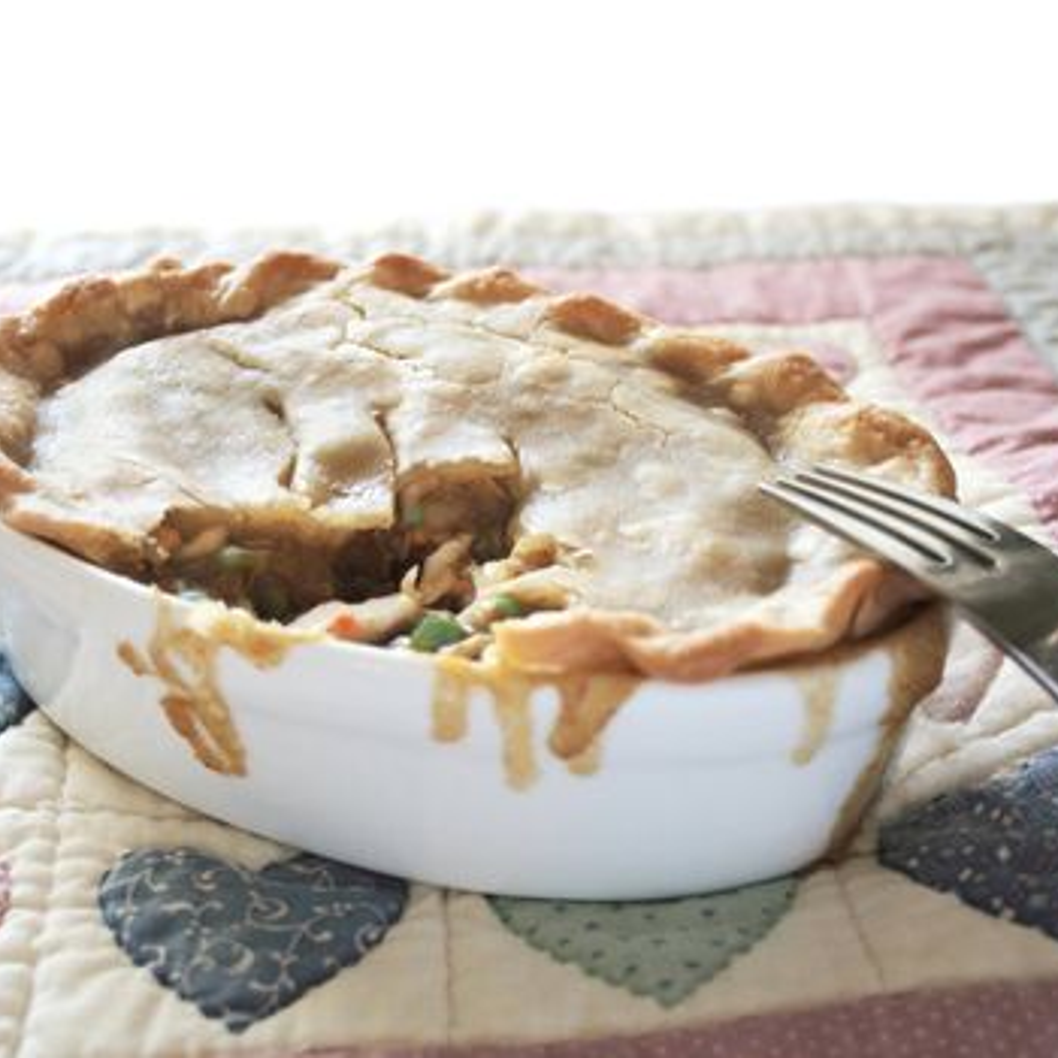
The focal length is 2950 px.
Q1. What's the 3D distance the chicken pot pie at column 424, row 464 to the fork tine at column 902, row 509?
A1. roughly 9.7 centimeters

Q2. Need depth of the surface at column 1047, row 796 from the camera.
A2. roughly 56.3 centimeters

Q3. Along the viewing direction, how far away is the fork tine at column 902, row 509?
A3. roughly 54.6 centimeters

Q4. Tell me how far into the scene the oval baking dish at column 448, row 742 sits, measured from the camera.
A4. roughly 51.9 centimeters

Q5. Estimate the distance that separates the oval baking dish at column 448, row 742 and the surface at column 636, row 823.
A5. roughly 3.7 centimeters

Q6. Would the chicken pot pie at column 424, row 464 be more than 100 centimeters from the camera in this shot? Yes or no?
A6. no

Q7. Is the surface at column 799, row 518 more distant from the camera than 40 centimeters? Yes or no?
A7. yes

